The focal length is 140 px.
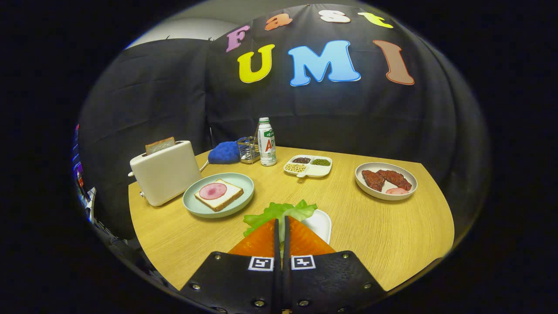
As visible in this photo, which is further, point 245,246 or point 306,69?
point 306,69

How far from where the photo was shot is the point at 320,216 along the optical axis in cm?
24.4

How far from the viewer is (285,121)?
27.37 inches

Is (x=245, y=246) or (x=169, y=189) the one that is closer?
(x=245, y=246)

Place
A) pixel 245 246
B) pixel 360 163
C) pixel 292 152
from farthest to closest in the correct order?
pixel 292 152, pixel 360 163, pixel 245 246

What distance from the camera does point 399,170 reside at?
33.7 centimetres

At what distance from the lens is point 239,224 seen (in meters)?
0.246

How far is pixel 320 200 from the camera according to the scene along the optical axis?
0.313m

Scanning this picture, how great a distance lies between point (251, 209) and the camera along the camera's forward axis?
29.4cm

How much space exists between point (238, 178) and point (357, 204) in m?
0.326

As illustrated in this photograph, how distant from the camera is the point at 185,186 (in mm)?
347

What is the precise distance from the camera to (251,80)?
688 mm

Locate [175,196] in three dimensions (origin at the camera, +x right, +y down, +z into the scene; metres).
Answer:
(-0.312, 0.112, 0.317)

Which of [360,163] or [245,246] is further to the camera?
[360,163]

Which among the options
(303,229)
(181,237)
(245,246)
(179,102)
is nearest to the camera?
(245,246)

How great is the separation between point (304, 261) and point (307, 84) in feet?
2.255

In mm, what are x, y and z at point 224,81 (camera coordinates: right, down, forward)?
(-415, -659, 789)

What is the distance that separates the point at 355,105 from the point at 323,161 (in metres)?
0.301

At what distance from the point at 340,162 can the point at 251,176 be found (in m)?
0.331

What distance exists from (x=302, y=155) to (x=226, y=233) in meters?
0.428

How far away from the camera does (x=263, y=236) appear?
101 millimetres

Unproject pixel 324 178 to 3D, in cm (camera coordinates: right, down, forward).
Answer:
(12.3, 5.5, 41.5)

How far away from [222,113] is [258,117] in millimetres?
345
